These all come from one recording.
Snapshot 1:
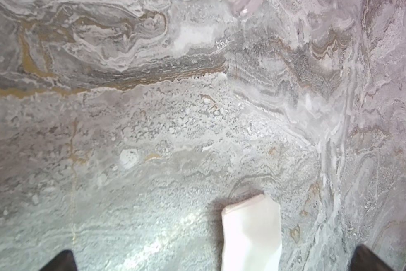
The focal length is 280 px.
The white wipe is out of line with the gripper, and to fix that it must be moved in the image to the left.
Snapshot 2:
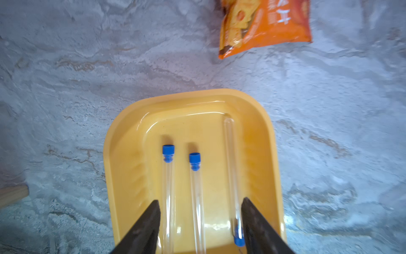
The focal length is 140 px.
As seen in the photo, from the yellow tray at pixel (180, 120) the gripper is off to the right.
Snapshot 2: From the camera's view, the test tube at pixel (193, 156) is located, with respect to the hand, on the left.
